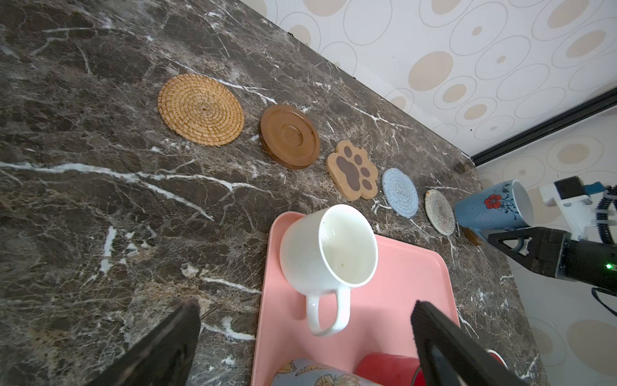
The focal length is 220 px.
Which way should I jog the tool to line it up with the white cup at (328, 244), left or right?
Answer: right
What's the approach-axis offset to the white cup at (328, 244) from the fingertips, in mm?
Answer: 189
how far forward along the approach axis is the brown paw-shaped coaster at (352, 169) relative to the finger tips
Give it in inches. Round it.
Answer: 13
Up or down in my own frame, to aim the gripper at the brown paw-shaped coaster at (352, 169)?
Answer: down
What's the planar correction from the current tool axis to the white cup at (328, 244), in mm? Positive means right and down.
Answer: [37, 116]
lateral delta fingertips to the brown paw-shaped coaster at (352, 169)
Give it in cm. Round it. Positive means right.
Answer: 9
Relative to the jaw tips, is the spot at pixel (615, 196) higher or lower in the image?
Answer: higher
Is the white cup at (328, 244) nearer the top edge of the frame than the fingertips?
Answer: yes
